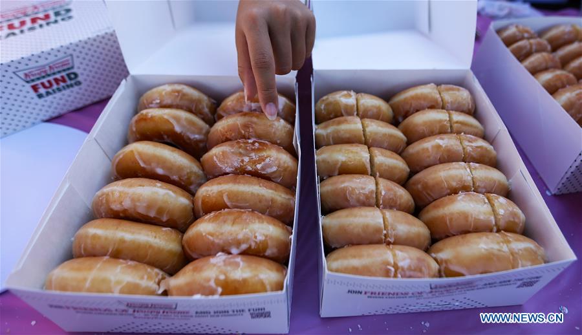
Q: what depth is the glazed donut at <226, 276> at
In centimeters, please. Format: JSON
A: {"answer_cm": 35.5}
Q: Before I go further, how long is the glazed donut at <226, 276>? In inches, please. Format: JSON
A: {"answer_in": 3.7}
